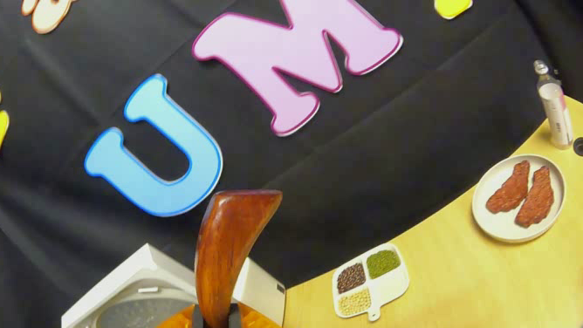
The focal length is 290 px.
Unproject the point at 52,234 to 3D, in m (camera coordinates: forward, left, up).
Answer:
(0.531, 0.629, -0.215)

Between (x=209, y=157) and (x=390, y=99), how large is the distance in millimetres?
426

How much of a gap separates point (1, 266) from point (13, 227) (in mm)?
208

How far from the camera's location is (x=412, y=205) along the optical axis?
671mm

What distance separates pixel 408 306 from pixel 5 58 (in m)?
1.178

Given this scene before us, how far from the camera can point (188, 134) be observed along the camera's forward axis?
57.5cm

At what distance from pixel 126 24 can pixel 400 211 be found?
0.820 meters

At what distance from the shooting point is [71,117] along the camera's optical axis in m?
0.511

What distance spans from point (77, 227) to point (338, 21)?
2.772 feet

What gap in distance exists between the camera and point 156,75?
0.524m

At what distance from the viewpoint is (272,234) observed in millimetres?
666

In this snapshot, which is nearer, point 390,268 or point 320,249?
point 390,268

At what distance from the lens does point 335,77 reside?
0.559 metres

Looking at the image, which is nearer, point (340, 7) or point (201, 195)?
point (340, 7)

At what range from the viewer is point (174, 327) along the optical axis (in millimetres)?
96

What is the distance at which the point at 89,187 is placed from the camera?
0.556 m

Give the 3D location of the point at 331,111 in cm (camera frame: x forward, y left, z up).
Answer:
(58.4, -8.8, 12.5)

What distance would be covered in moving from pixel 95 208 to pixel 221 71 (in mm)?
488

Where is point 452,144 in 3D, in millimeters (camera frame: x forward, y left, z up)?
(617, -410, 60)

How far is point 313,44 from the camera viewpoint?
533 millimetres

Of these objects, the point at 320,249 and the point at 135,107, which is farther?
the point at 320,249
